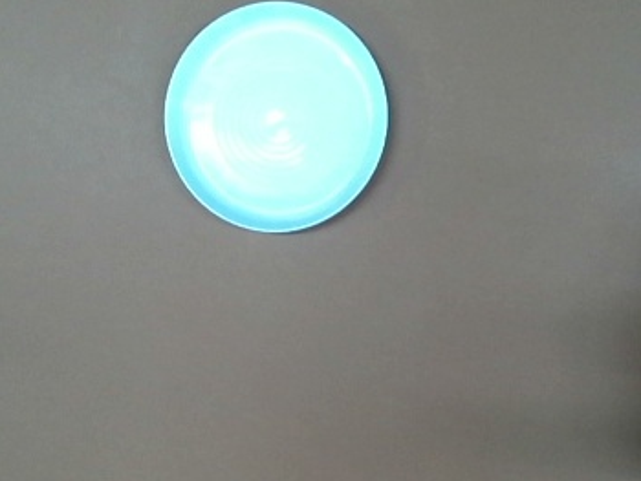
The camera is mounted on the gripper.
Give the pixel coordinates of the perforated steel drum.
The camera can't see the perforated steel drum from here.
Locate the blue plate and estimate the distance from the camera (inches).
(277, 116), 24 inches
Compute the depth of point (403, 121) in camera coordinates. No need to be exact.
That's 24 inches.
